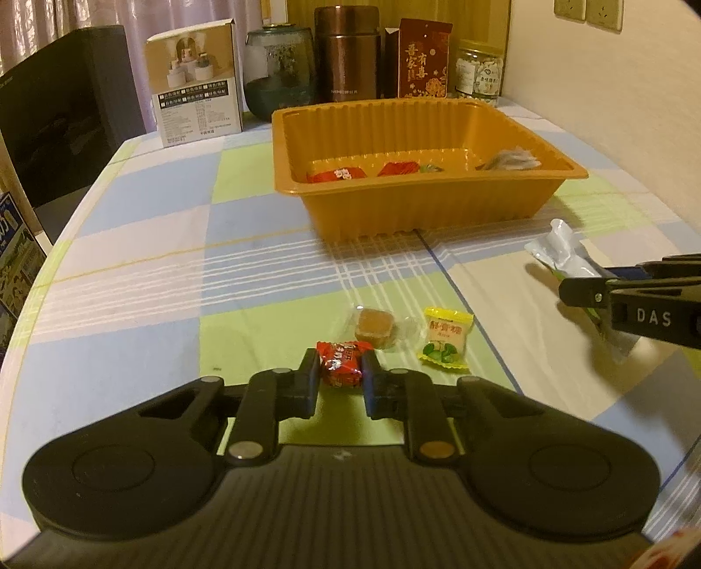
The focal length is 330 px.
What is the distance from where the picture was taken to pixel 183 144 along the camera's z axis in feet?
1.450

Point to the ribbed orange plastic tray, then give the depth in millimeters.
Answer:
(420, 205), 237 millimeters

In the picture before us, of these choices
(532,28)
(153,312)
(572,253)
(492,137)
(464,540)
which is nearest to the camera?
(464,540)

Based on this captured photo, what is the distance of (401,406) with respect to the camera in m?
0.092

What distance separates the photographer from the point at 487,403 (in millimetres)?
77

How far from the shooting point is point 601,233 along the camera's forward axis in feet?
0.868

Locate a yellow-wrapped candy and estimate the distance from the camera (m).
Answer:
(445, 339), 0.178 m

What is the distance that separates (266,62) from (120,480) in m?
0.529

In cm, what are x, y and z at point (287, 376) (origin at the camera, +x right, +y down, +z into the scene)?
(-1.8, 3.3, 10.4)

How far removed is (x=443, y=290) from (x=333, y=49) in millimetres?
446

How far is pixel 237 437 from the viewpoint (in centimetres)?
6.4

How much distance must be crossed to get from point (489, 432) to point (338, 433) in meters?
0.103

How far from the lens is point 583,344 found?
177 millimetres

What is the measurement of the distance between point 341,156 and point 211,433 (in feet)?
1.153

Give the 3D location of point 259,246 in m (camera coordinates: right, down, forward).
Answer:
(-0.066, -0.024, 0.258)

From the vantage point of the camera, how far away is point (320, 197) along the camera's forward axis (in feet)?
0.695

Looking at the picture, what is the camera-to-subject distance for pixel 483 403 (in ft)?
0.254

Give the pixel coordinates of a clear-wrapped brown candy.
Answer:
(373, 326)

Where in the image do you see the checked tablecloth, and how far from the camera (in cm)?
(145, 244), 26.4 cm

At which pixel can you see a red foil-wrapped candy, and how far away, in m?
(341, 362), 0.148 m

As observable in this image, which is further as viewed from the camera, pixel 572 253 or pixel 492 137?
pixel 492 137

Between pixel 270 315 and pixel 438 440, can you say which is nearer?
pixel 438 440
